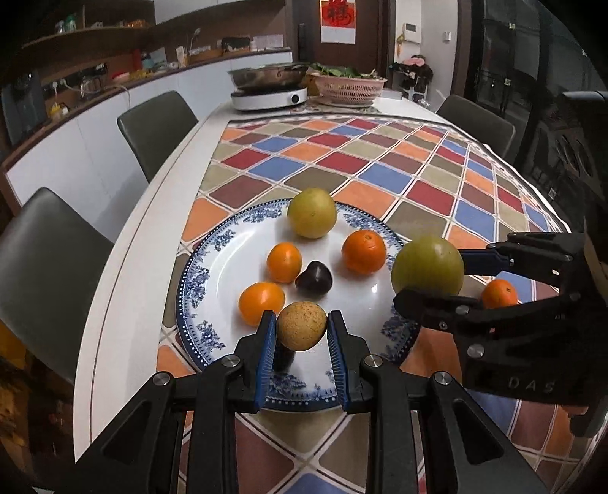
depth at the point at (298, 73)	20.6 inches
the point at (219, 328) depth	6.8 inches
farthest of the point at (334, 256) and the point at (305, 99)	The point at (305, 99)
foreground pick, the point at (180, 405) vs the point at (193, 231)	The point at (180, 405)
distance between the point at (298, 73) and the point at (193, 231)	22.9 inches
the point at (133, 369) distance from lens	5.9 inches
